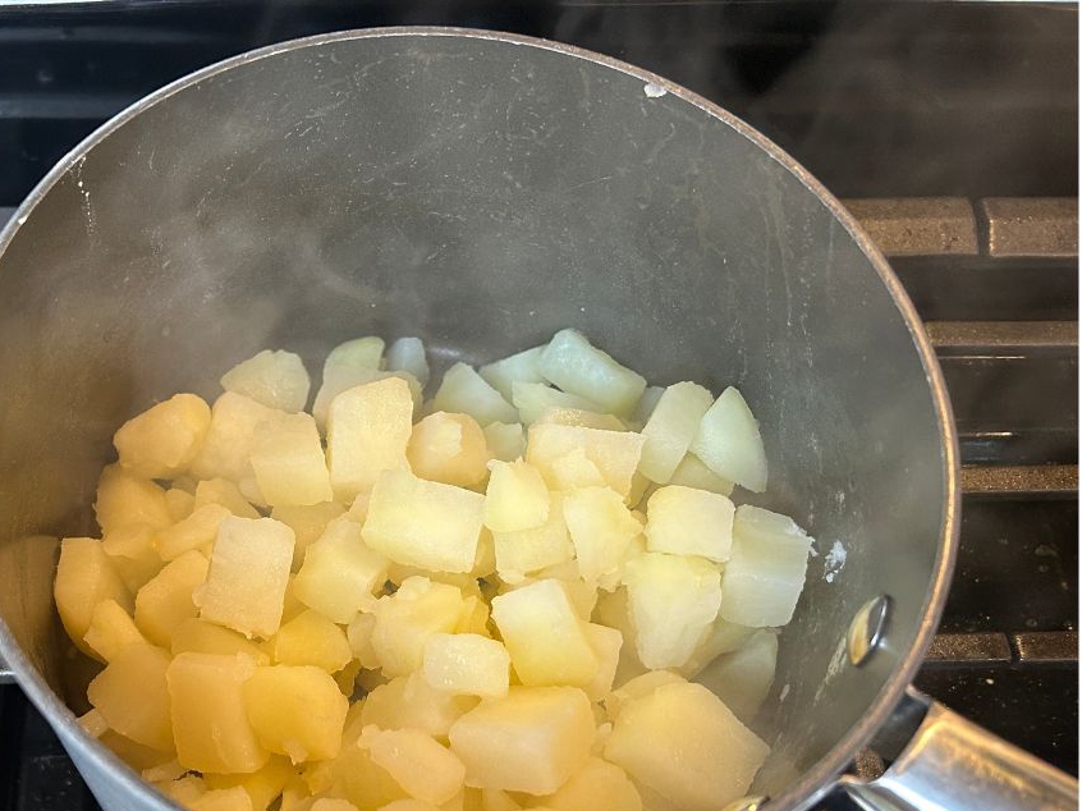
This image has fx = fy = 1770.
<question>Does the white potato piece at pixel 687,748 fit in 0.8 inches of space side to side? Write 1 for yes and 0 for no.</question>
<answer>0</answer>
<question>distance from camera to the pile of diced potatoes? Answer in a sentence.</question>
<answer>The range from the camera to the pile of diced potatoes is 16 inches.</answer>
